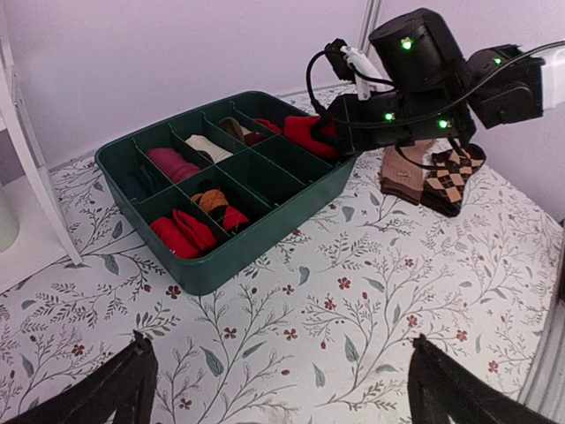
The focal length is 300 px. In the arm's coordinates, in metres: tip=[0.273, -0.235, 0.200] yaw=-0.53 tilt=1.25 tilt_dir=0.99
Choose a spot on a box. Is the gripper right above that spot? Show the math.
Box: at (256, 246)
Spot straight below the gripper: (252, 417)
Gap right in the picture ~ -0.005 m
Gap up in the picture ~ 0.173 m
Picture right, in the arm's axes = (cos(yaw), sin(yaw)) = (cos(-0.53), sin(-0.53)) = (0.863, -0.506)
Picture up, in the arm's axes = (-sin(yaw), cos(yaw)) = (0.506, 0.863)
Move = gap right * picture right + gap up * picture up = -0.005 * (0.863, -0.506) + 0.173 * (0.506, 0.863) = (0.083, 0.152) m
Goal = tip + move = (0.273, -0.235) + (0.083, 0.152) = (0.356, -0.083) m
Distance to move = sqrt(0.083**2 + 0.152**2) = 0.173 m
Lined up (within 0.02 m)? 0.173 >= 0.02, so no
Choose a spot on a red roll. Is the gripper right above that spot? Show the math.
Red roll: at (306, 136)
Spot straight below the gripper: (252, 417)
Gap right in the picture ~ 0.050 m
Gap up in the picture ~ 0.320 m
Picture right, in the arm's axes = (cos(yaw), sin(yaw)) = (cos(-0.53), sin(-0.53)) = (0.863, -0.506)
Picture up, in the arm's axes = (-sin(yaw), cos(yaw)) = (0.506, 0.863)
Move = gap right * picture right + gap up * picture up = 0.050 * (0.863, -0.506) + 0.320 * (0.506, 0.863) = (0.205, 0.251) m
Goal = tip + move = (0.273, -0.235) + (0.205, 0.251) = (0.478, 0.016) m
Distance to move = sqrt(0.205**2 + 0.251**2) = 0.324 m
Lined up (within 0.02 m)? 0.324 >= 0.02, so no
